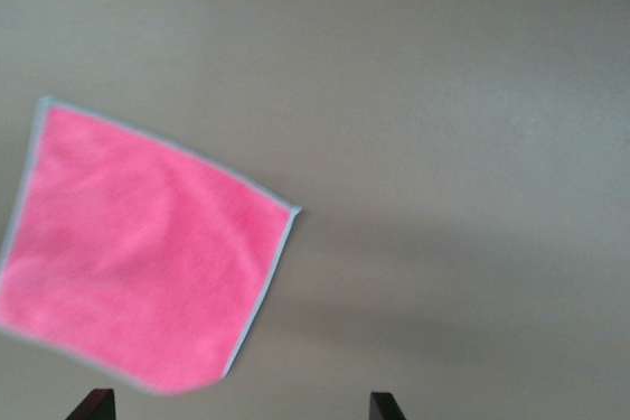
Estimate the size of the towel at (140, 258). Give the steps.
True size: about 24.0 cm
Edge pixels: (16, 209), (258, 305)
Apparent size = sqrt((258 - 16)^2 + (305 - 209)^2) = 260 px
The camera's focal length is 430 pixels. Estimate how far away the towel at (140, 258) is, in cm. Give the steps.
Distance = focal length * true size / apparent size = 430 * 24.0 / 260 = 39.7 cm
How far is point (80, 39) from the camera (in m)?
0.355
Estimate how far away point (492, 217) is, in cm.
40.1
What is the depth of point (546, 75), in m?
0.368
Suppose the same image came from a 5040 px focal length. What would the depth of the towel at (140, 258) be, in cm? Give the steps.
Distance = focal length * true size / apparent size = 5040 * 24.0 / 260 = 465.2 cm
